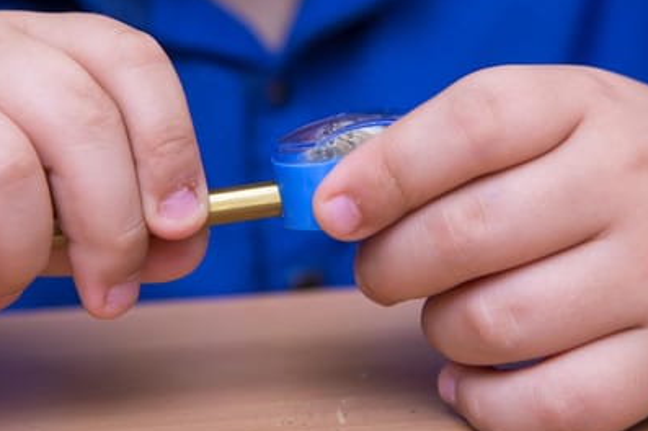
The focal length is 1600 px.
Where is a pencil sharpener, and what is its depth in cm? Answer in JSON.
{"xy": [317, 159], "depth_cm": 29.8}
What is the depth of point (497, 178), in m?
0.29
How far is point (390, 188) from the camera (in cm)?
28.9
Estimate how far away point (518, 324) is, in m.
0.29
